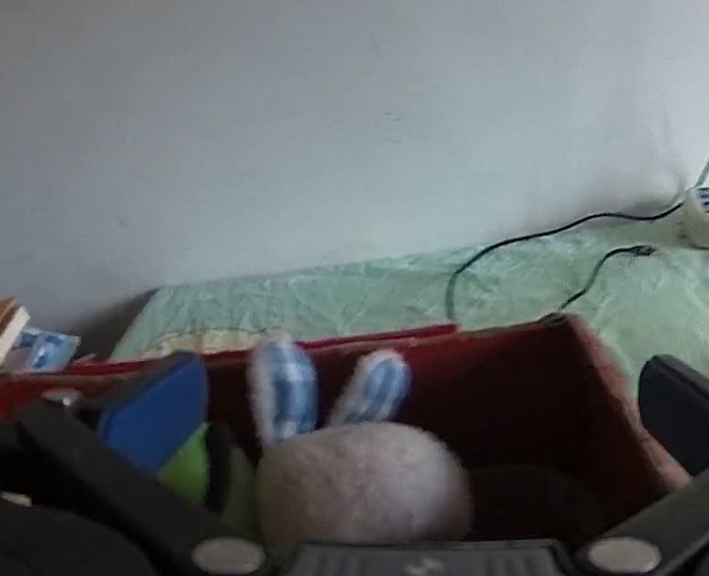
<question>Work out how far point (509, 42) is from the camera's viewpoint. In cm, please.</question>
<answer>Its depth is about 62.7 cm.</answer>
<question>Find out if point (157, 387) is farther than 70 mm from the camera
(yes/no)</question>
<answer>yes</answer>
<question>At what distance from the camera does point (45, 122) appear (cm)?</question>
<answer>Roughly 67.3 cm.</answer>
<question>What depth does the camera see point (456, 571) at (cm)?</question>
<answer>Roughly 6.2 cm from the viewpoint.</answer>
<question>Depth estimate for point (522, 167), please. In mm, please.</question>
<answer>Maybe 683 mm.</answer>
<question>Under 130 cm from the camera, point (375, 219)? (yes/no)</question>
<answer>yes</answer>
